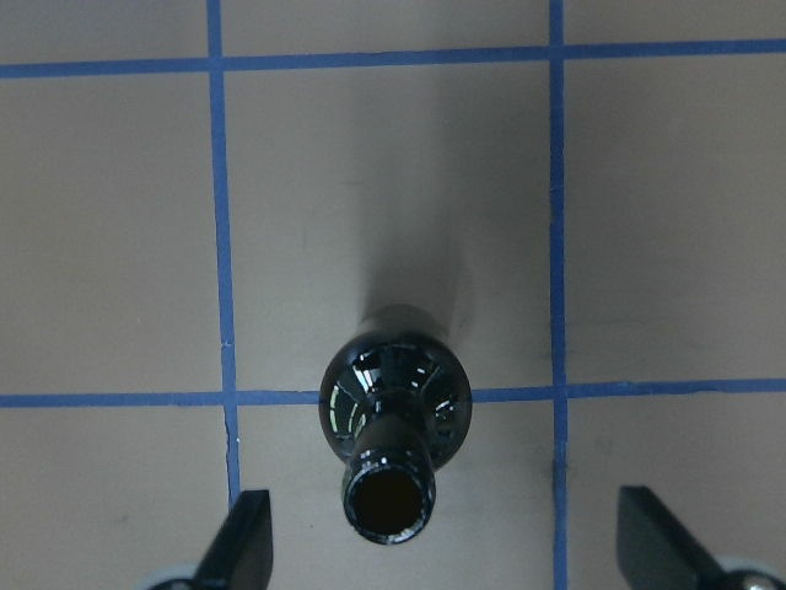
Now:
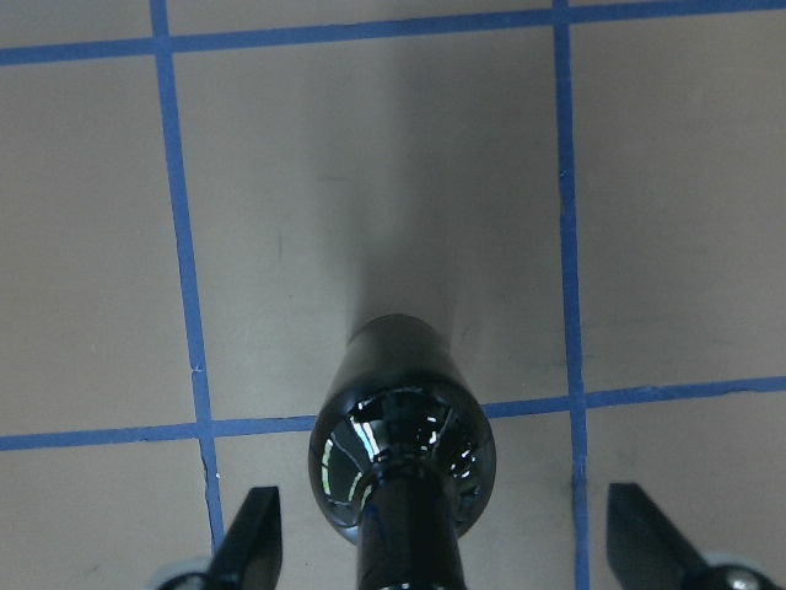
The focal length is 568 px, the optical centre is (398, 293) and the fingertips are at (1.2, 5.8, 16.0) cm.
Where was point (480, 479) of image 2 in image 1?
[456, 427]
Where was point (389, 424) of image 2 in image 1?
[385, 372]
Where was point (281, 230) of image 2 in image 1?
[307, 226]
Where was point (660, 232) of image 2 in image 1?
[639, 244]
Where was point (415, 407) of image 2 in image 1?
[408, 360]
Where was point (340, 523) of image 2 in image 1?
[346, 454]
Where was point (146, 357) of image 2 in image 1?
[183, 331]
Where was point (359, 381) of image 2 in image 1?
[362, 339]
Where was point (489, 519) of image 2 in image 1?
[476, 494]
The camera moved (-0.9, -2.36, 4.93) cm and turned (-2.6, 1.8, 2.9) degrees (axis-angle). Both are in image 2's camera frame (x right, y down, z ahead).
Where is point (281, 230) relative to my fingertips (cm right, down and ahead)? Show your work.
In image 1: (307, 226)
Lens distortion: small
With the camera's turn undone = (307, 226) rotated by (2.6, -1.8, -2.9) degrees = (284, 204)
Shift in y = 204 − 230 = -26 px
Pixels from centre = 204 − 293 = -89 px
Depth = (focal length × move down − pixels from centre × move ahead) / shift = (568 × (-2.36) − (-89) × 4.93) / (-26) = (-1340.48 − (-438.77)) / (-26) = -901.71 / (-26) = 34.7 cm
Right of the camera = (x − centre x) × depth / focal length = (281 − 398) × 34.7 / 568 = -7.1 cm
Down from the camera = (y − centre y) × depth / focal length = (230 − 293) × 34.7 / 568 = -3.8 cm
Offset = (right, down, depth) − fingertips = (-7.1, -3.8, 34.7) − (1.2, 5.8, 16.0) = (-8.3, -9.6, 18.7) cm
Between the fingers? no
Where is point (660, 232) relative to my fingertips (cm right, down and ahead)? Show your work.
In image 1: (639, 244)
Lens distortion: small
With the camera's turn undone = (639, 244) rotated by (2.6, -1.8, -2.9) degrees = (616, 207)
Shift in x = 616 − 660 = -44 px
Pixels from centre = 616 − 398 = 218 px
Depth = (focal length × move right − pixels from centre × move ahead) / shift = (568 × (-0.9) − 218 × 4.93) / (-44) = (-511.2 − 1074.74) / (-44) = -1585.94 / (-44) = 36.0 cm
Right of the camera = (x − centre x) × depth / focal length = (660 − 398) × 36.0 / 568 = 16.6 cm
Down from the camera = (y − centre y) × depth / focal length = (232 − 293) × 36.0 / 568 = -3.9 cm
Offset = (right, down, depth) − fingertips = (16.6, -3.9, 36.0) − (1.2, 5.8, 16.0) = (15.4, -9.7, 20.0) cm
Between the fingers? no
